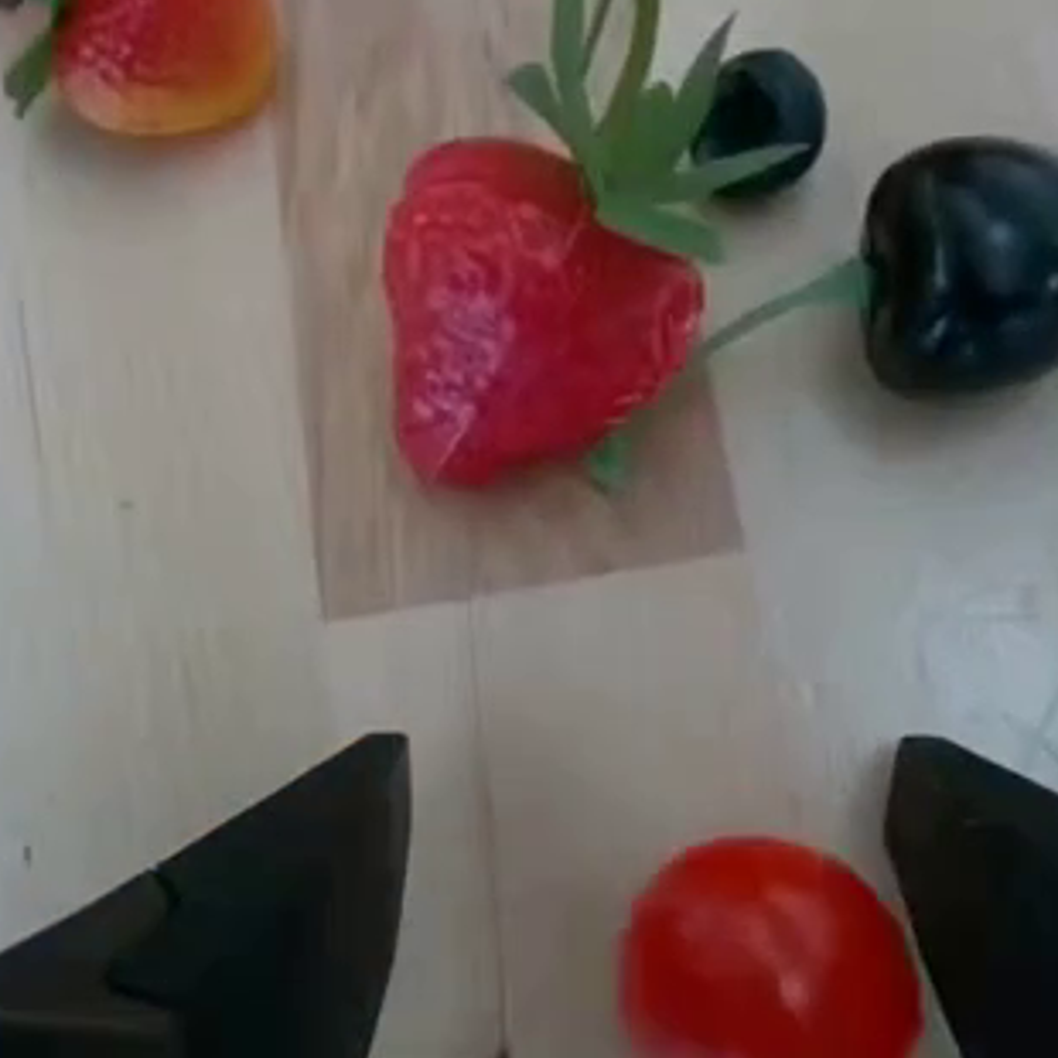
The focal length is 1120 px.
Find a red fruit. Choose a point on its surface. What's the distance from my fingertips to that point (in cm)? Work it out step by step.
Where the fingertips would meet: pixel (659, 782), depth ≈ 10.9 cm
Red fruit: pixel (766, 967), depth ≈ 9.2 cm
Forward = object depth - fingertip depth = 9.2 - 10.9 = -1.7 cm
Right of the fingertips ≈ 0.7 cm
Down from the fingertips ≈ 1.3 cm
Total distance = sqrt(forward^2 + right^2 + down^2) = sqrt((-1.7)^2 + 0.7^2 + 1.3^2) = 2.3 cm
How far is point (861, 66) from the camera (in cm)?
12.3
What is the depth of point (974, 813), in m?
0.087
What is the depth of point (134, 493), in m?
0.121
